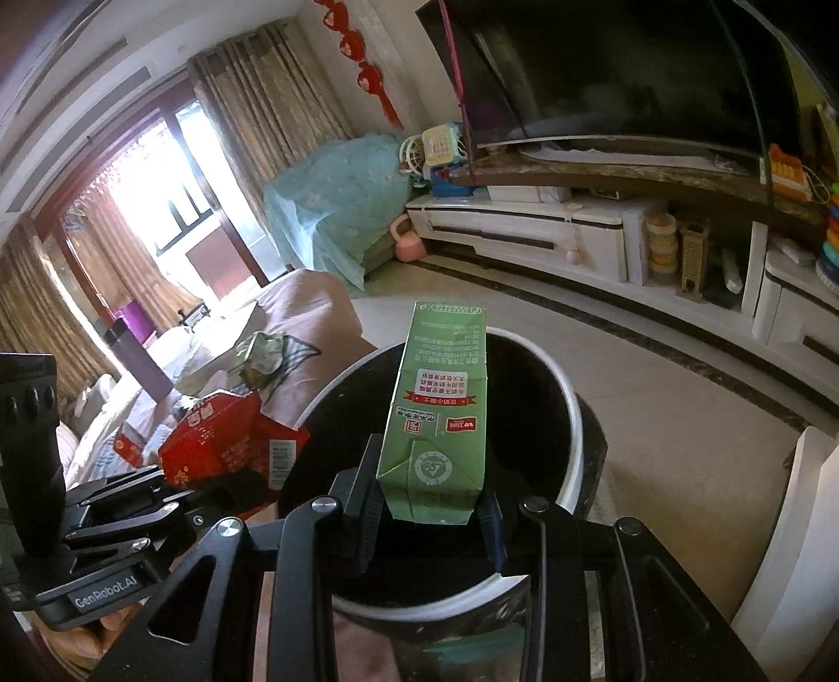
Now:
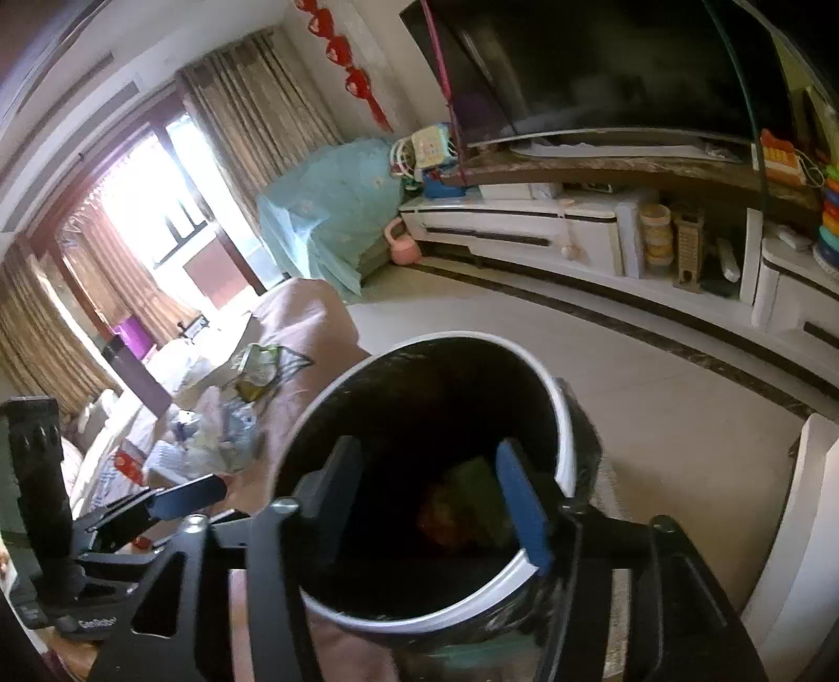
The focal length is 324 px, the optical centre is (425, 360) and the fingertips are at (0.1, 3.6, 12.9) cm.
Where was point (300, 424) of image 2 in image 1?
[309, 411]
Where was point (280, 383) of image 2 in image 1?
[286, 372]
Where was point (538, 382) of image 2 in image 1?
[554, 383]
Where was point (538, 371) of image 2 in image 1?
[554, 372]
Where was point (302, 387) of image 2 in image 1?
[310, 376]
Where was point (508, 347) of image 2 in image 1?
[526, 343]
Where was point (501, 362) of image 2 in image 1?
[518, 362]
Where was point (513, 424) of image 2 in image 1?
[523, 424]
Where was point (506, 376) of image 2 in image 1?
[521, 375]
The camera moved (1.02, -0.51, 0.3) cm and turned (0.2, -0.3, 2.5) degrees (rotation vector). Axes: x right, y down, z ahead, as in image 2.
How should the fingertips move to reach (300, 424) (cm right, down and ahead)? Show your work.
Match in image 1: (309, 411)
Lens distortion: too large to triangulate
Estimated depth: about 23.3 cm
Right of the camera: about -9.7 cm
Down from the camera: about 5.0 cm
From the fingertips = (right, down, depth) - fingertips = (-9.7, 5.0, 23.3) - (0.1, 3.6, 12.9) = (-9.8, 1.4, 10.4) cm
Between the fingers? no
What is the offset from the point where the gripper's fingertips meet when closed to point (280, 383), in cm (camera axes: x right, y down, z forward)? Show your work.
Match in image 1: (286, 372)
Lens distortion: small
With the camera's turn undone = (286, 372) rotated by (-0.2, 0.3, -2.5) degrees = (289, 379)
Disparity in x = 289 - 280 = 9 px, too small to triangulate
Estimated depth: about 33.1 cm
Right of the camera: about -16.1 cm
Down from the camera: about 2.6 cm
From the fingertips = (right, down, depth) - fingertips = (-16.1, 2.6, 33.1) - (0.1, 3.6, 12.9) = (-16.2, -1.0, 20.2) cm
Between the fingers? no
